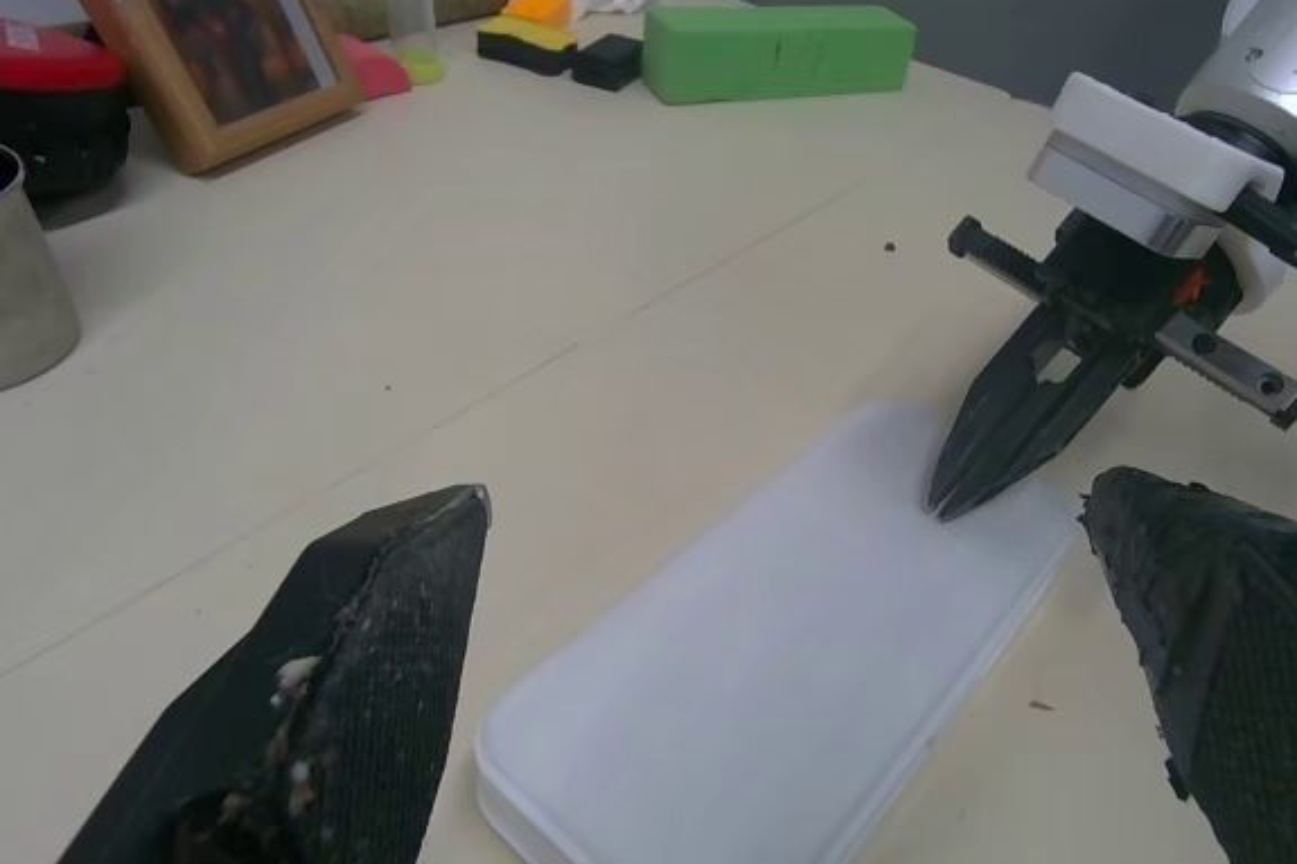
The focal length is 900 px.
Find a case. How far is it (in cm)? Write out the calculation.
Position in the image: (790, 677)
Edge pixels: (649, 583), (910, 779)
Apparent size = √((910 - 649)² + (779 - 583)²) = 326 px
True size ≈ 9.4 cm
Depth = focal length × true size / apparent size = 900 × 9.4 / 326 = 26.0 cm
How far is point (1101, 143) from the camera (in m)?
0.235
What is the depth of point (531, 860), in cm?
22.0
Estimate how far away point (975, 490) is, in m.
0.305
